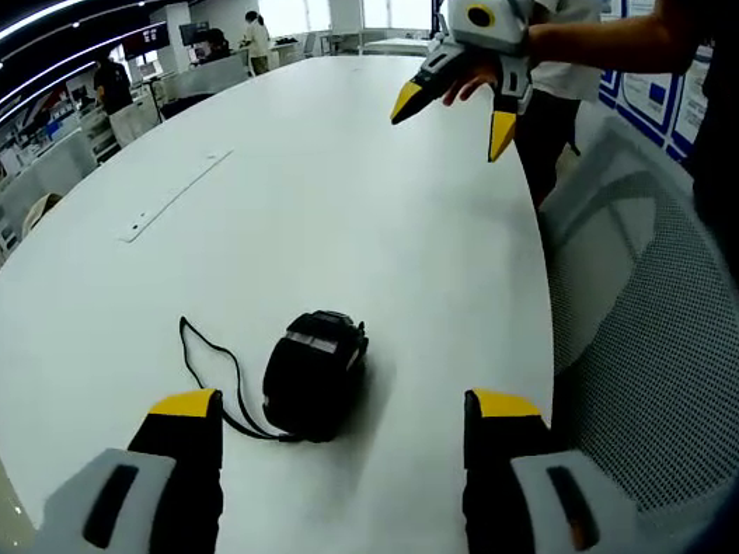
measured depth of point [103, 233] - 38 centimetres
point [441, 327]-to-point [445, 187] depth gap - 15 centimetres
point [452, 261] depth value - 32 centimetres
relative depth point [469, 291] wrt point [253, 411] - 8 centimetres
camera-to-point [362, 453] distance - 19 centimetres
